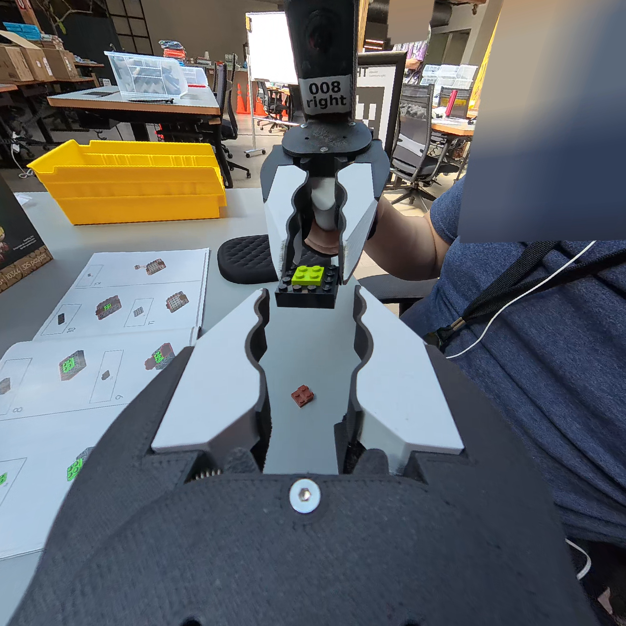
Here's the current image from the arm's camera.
depth from camera for point column 298, row 382
(Unit: m) No need to be exact. Answer: 0.28 m
depth from camera for point column 292, row 188
(Unit: m) No need to be exact. Answer: 0.19 m
depth from camera for point column 446, row 127
(Unit: m) No need to be exact. Answer: 2.06 m
